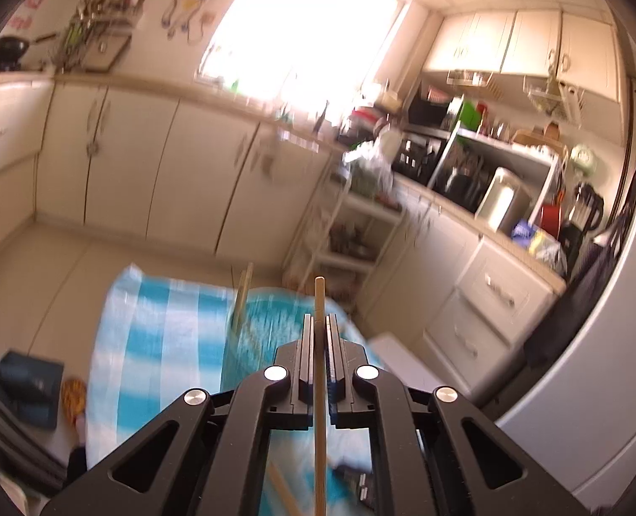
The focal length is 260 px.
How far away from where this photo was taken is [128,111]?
28.72 inches

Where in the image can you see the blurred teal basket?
(249, 344)

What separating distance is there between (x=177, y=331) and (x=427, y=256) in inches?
38.38

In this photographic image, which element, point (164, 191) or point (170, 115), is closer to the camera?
point (170, 115)

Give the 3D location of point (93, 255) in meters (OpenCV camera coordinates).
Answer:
(-1.030, -0.007, 0.851)

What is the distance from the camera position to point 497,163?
1.173m

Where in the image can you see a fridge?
(589, 361)

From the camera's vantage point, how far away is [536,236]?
2.120 ft

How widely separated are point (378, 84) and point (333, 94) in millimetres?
340

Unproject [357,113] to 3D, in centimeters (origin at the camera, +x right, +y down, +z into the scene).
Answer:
(23.7, -85.2, 134.0)

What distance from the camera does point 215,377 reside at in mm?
315

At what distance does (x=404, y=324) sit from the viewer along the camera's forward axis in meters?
1.073

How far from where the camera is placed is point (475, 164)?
4.352 ft

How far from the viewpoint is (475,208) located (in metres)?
1.129

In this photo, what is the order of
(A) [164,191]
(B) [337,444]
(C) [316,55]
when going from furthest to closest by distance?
(C) [316,55] > (A) [164,191] > (B) [337,444]

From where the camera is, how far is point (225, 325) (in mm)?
410

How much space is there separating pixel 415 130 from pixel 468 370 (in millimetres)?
1388

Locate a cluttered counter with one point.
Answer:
(484, 180)

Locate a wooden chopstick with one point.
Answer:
(320, 403)

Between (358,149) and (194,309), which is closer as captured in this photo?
(194,309)

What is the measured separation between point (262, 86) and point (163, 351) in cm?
161.6
